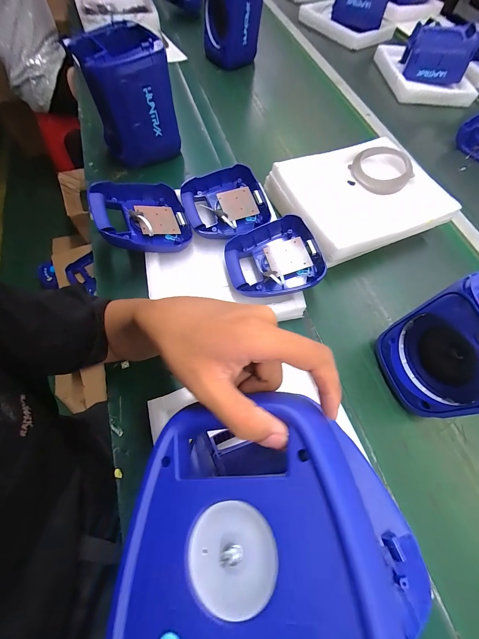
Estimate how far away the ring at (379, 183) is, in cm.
67.4
